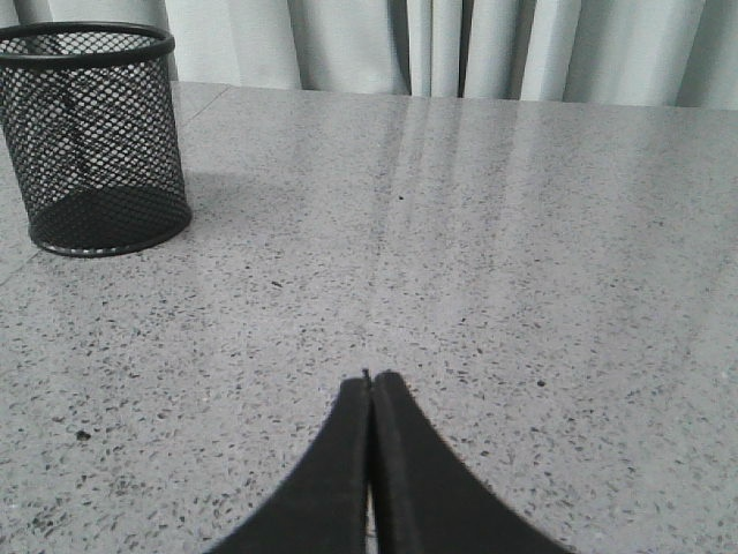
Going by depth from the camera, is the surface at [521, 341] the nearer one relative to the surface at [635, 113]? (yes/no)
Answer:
Yes
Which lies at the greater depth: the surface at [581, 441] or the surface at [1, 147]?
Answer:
Depth comparison of the surface at [581, 441] and the surface at [1, 147]: the farther is the surface at [1, 147].
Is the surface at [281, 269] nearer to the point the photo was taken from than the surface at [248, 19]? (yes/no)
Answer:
Yes
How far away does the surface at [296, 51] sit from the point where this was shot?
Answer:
The scene depth at the surface at [296, 51] is 59.1 cm.
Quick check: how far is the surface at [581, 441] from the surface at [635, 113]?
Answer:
The surface at [635, 113] lies at a distance from the surface at [581, 441] of about 43.4 cm.
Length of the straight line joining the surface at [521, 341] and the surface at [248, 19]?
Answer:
From the surface at [521, 341] to the surface at [248, 19] it is 45.7 cm.
